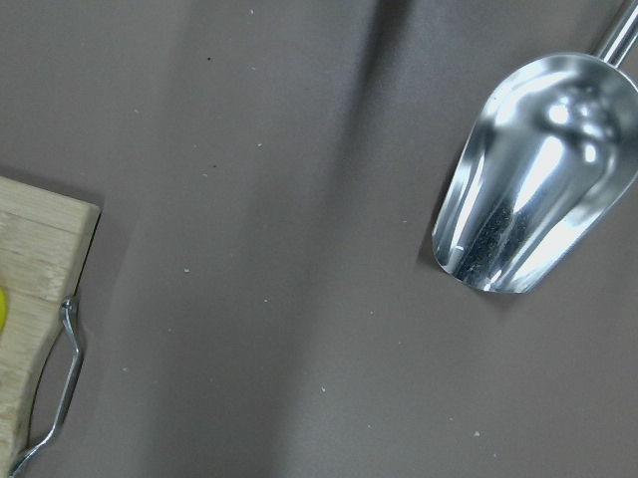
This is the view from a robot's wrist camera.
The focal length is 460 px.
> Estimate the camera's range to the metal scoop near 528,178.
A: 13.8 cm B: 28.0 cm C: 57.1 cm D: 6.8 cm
B
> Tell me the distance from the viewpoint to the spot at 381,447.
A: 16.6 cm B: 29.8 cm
B
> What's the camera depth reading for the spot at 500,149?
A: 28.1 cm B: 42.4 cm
A
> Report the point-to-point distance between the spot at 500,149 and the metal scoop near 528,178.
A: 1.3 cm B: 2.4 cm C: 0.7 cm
B
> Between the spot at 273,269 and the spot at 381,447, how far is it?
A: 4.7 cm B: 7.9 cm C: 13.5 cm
C
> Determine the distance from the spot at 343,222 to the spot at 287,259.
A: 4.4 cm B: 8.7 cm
A
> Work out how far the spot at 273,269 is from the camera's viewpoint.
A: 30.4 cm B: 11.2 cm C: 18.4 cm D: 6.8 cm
A
